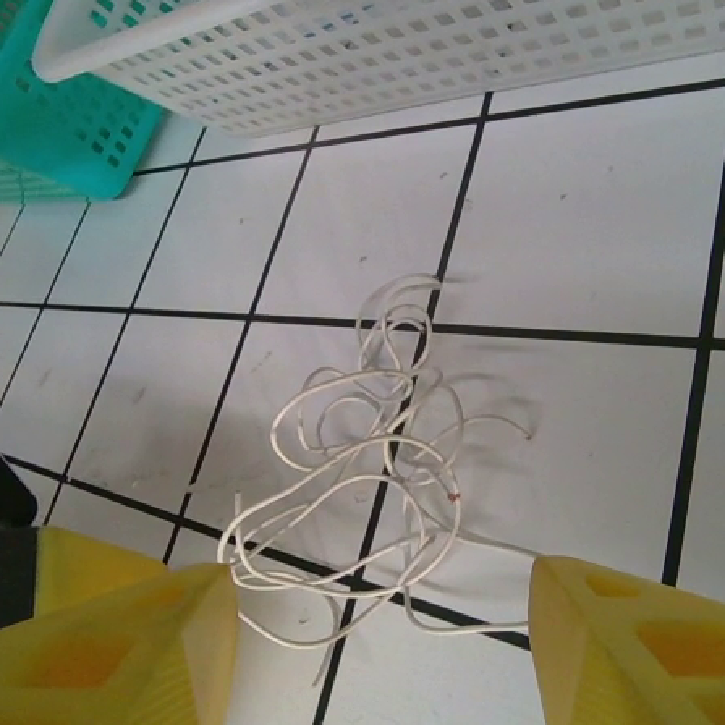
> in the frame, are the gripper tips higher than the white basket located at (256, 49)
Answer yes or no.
No
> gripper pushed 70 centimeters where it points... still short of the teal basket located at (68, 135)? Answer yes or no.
No
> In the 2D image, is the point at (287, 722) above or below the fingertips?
Below
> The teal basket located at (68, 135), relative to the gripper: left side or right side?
Left
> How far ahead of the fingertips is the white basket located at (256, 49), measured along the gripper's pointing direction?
0.218 meters
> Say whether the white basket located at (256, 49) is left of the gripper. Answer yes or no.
Yes
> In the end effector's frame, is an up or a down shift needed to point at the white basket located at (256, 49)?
Up
